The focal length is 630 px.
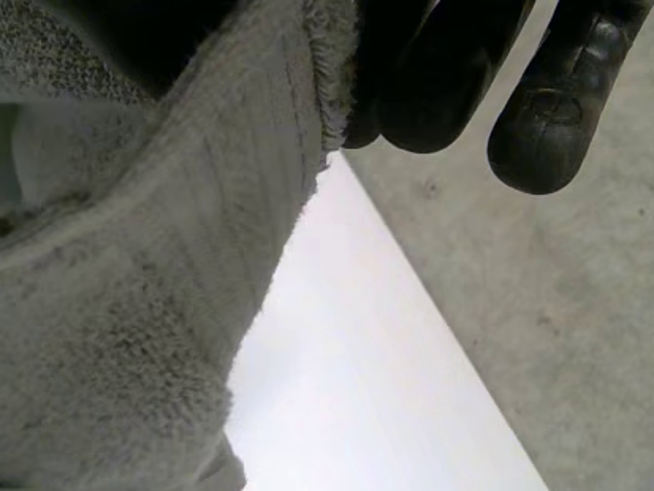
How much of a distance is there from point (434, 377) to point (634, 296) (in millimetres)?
235

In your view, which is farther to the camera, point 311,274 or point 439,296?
point 439,296

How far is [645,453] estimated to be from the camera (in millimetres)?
704

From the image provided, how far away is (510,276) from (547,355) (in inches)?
3.96

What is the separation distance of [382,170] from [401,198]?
43 millimetres

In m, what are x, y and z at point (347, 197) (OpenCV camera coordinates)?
(0.025, -0.060, 0.760)

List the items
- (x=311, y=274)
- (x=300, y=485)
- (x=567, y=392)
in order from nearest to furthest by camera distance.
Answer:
(x=300, y=485), (x=311, y=274), (x=567, y=392)

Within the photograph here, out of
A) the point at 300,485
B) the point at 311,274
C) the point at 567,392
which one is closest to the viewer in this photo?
the point at 300,485

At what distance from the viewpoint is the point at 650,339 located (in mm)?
677

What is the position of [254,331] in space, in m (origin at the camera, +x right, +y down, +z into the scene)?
(-0.057, 0.067, 0.499)

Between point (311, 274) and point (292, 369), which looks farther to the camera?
point (311, 274)

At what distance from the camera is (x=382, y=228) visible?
783 millimetres

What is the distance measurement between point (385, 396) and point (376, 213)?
0.883 feet

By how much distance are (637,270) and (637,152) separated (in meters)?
0.127

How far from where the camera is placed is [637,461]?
2.331ft

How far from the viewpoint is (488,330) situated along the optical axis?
2.502ft

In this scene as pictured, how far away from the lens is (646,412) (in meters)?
0.695

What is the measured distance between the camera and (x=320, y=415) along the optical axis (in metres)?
0.506

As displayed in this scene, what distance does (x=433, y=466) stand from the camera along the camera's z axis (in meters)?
0.592

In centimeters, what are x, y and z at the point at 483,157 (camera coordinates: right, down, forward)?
(18.4, -10.4, 72.5)

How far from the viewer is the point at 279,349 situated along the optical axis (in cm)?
51.2

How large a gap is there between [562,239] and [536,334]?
0.119 metres

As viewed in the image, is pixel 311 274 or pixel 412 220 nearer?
pixel 311 274
